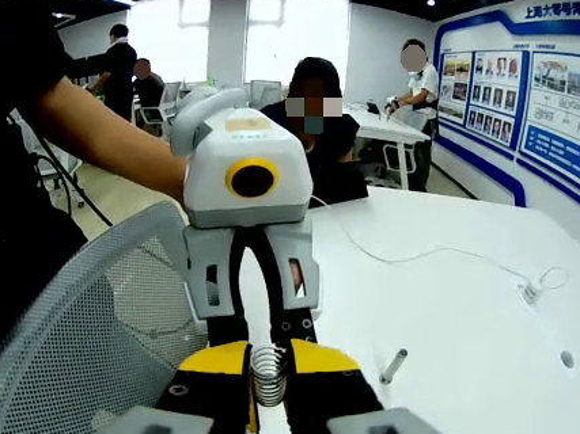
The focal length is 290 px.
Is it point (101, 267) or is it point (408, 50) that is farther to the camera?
point (408, 50)

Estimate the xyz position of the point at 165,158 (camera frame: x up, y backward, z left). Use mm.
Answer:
(54, -243, 115)

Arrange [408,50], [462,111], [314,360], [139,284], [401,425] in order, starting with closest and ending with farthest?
[401,425] → [314,360] → [139,284] → [408,50] → [462,111]

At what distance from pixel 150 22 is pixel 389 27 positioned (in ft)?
13.425

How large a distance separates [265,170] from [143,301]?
24.9 cm

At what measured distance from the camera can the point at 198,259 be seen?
165mm

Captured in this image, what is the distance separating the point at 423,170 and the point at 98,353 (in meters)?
2.806

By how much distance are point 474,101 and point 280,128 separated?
3879 millimetres

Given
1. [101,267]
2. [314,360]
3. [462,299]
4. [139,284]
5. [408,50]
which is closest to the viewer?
[314,360]

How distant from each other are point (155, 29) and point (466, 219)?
5.292 m

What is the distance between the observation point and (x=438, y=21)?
11.345 ft

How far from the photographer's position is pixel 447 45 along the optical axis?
3.323m

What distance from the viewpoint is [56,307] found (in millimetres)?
181

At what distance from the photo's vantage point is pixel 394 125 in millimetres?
2407

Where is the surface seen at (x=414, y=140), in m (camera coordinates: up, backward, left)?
(0.604, -2.085, -1.008)

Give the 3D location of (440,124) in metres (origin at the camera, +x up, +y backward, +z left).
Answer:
(1.431, -3.889, -2.391)

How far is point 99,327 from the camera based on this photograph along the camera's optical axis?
0.224 m

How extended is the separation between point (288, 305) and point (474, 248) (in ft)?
2.011

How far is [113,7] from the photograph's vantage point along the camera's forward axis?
3.488 metres

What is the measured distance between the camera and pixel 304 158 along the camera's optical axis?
0.506ft

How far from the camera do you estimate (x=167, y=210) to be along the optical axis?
1.132 feet

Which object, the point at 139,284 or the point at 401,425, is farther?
the point at 139,284

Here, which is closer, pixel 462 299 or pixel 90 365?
pixel 90 365
